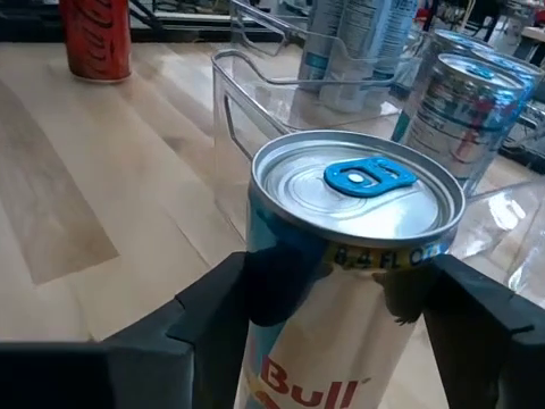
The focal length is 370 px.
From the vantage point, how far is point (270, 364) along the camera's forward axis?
9.4 centimetres

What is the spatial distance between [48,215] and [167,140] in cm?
12.5

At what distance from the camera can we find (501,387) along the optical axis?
6.0cm

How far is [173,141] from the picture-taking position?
339 mm

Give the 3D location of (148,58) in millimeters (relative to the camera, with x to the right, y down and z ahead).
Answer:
(-159, -187, 480)

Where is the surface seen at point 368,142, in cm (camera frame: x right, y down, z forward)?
(2.8, -1.8, 10.6)

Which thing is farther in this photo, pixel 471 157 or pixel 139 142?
pixel 139 142

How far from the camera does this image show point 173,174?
0.301 metres

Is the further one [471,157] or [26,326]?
[471,157]

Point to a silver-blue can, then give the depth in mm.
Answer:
[348, 261], 74 mm

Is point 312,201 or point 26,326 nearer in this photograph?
point 312,201

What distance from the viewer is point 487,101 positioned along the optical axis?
20.5 centimetres

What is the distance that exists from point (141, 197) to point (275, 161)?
8.02 inches

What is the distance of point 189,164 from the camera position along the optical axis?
31.4 cm

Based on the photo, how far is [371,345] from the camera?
0.281 ft

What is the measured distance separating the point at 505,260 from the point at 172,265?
0.254m

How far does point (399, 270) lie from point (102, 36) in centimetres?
42.8

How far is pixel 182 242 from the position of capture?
0.245 m
